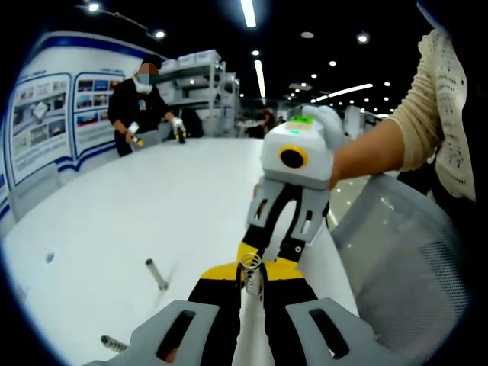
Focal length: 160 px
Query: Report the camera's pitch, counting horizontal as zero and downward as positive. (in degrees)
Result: 23 deg
